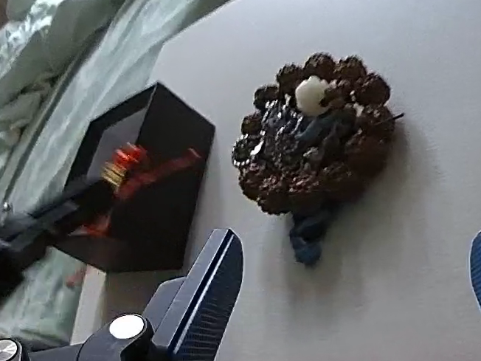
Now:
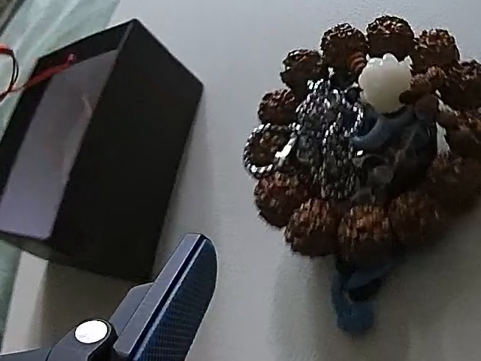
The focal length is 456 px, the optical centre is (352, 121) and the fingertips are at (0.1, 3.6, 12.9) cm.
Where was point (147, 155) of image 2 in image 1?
[175, 176]
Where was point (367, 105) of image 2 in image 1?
[302, 111]
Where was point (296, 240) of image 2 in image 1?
[262, 201]
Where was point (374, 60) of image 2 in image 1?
[304, 82]
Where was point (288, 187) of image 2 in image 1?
[257, 170]
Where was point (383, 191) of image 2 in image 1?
[317, 165]
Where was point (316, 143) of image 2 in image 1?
[273, 141]
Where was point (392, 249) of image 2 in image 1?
[323, 201]
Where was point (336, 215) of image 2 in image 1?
[286, 182]
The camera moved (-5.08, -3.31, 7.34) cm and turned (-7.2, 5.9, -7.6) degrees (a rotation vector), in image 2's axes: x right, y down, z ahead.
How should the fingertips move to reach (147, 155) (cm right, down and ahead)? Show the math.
Match in image 1: (175, 176)
Lens distortion: large, but it mostly cancels out here
With the camera's turn undone = (175, 176) rotated by (7.2, -5.9, 7.6) degrees = (117, 92)
Disparity in y = 92 - 155 = -63 px
Pixels from centre = 92 - 121 = -29 px
Depth = (focal length * move down - pixels from centre * move ahead) / disparity = (456 * (-3.31) - (-29) * 7.34) / (-63) = (-1509.36 - (-212.86)) / (-63) = -1296.5 / (-63) = 20.6 cm
Right of the camera ≈ -10.0 cm
Down from the camera ≈ 1.6 cm
Offset = (right, down, depth) - fingertips = (-10.0, 1.6, 20.6) - (0.1, 3.6, 12.9) = (-10.1, -2.0, 7.7) cm
Between the fingers? no
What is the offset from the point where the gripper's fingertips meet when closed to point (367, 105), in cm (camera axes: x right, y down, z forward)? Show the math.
Match in image 1: (302, 111)
Lens distortion: small
With the camera's turn undone = (302, 111) rotated by (7.2, -5.9, 7.6) degrees = (259, 43)
Disparity in x = 259 - 367 = -108 px
Pixels from centre = 259 - 352 = -93 px
Depth = (focal length * move right - pixels from centre * move ahead) / disparity = (456 * (-5.08) - (-93) * 7.34) / (-108) = (-2316.48 - (-682.62)) / (-108) = -1633.86 / (-108) = 15.1 cm
Right of the camera = (x - centre x) * depth / focal length = (367 - 352) * 15.1 / 456 = 0.5 cm
Down from the camera = (y - centre y) * depth / focal length = (105 - 121) * 15.1 / 456 = -0.5 cm
Offset = (right, down, depth) - fingertips = (0.5, -0.5, 15.1) - (0.1, 3.6, 12.9) = (0.4, -4.1, 2.2) cm
Between the fingers? no
